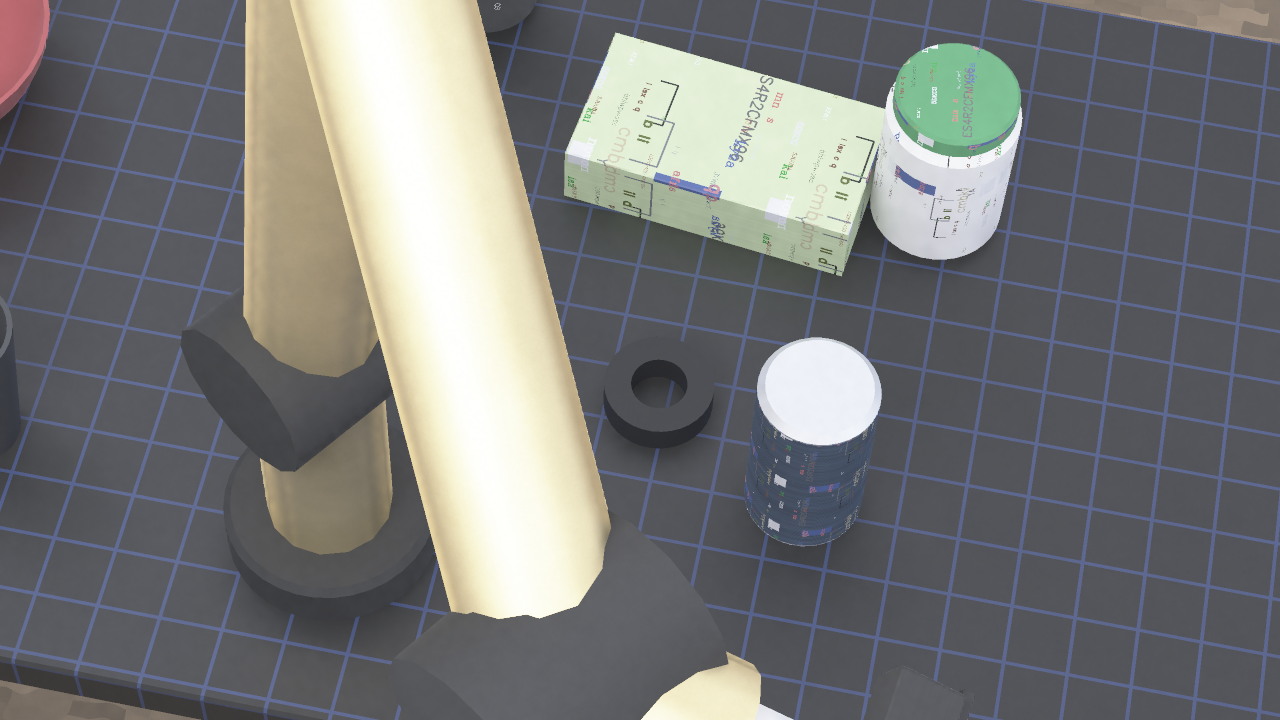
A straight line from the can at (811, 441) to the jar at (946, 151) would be 0.21 m long.
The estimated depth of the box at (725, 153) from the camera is 1.78 m.
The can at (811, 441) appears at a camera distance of 1.60 m.
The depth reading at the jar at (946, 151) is 1.71 m.
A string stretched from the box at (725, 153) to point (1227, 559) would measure 0.37 m.
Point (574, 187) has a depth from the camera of 1.81 m.
